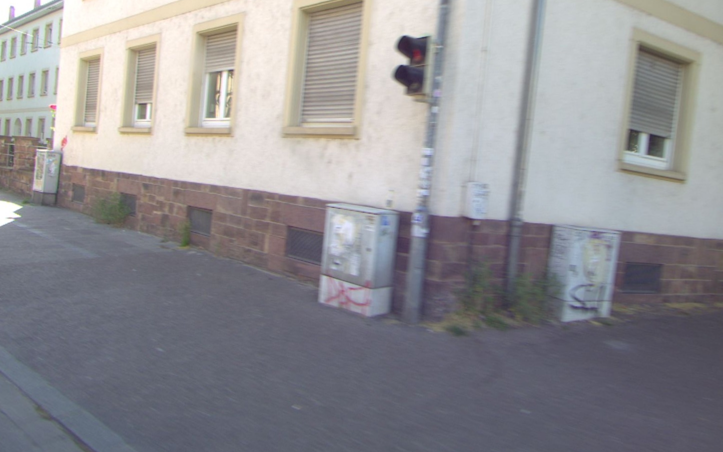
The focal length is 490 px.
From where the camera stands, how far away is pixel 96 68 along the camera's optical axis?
12023 mm

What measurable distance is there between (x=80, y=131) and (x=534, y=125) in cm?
1057

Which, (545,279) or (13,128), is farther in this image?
(13,128)

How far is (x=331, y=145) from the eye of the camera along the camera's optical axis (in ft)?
20.3

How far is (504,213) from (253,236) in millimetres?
3653

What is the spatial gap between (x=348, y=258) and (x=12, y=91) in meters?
44.6

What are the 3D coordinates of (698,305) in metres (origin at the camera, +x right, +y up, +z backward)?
(5.01, -1.14, -6.93)

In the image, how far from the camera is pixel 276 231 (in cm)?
685

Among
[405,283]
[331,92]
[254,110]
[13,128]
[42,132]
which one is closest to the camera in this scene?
[405,283]

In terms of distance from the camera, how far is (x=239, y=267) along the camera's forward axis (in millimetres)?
7322

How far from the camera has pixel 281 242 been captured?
6.79 m

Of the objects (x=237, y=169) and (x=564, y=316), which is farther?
(x=237, y=169)

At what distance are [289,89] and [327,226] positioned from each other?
2.00 m

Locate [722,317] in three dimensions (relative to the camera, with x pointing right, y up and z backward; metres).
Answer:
(5.09, -1.25, -6.54)

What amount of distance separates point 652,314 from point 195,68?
7.93 m

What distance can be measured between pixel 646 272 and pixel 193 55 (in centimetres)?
795

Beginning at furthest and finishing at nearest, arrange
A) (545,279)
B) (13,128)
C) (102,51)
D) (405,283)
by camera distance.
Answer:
(13,128) > (102,51) > (545,279) > (405,283)

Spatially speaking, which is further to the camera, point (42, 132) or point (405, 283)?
point (42, 132)

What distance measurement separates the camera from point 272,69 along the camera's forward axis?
7055mm

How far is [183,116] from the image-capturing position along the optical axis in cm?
882

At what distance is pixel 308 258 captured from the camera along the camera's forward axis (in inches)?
255

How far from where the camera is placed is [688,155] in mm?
6641

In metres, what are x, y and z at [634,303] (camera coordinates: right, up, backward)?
(3.73, -1.03, -6.44)
